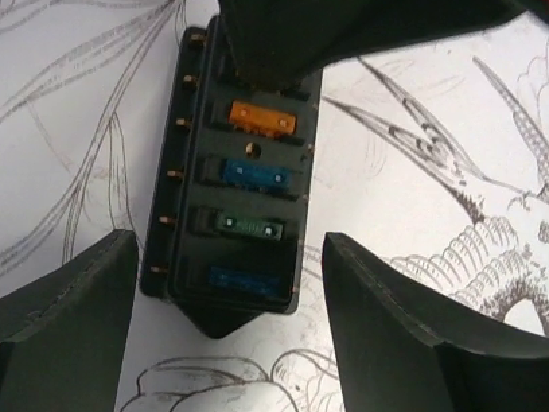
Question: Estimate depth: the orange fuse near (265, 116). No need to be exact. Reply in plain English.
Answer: The camera depth at the orange fuse near (265, 116) is 0.15 meters.

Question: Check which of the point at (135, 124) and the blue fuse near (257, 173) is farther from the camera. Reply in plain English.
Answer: Of the point at (135, 124) and the blue fuse near (257, 173), the camera is farther from the point at (135, 124).

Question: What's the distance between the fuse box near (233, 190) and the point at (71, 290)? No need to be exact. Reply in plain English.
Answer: From the fuse box near (233, 190) to the point at (71, 290) it is 0.07 meters.

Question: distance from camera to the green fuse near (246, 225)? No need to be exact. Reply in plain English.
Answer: The green fuse near (246, 225) has a depth from the camera of 0.15 meters.

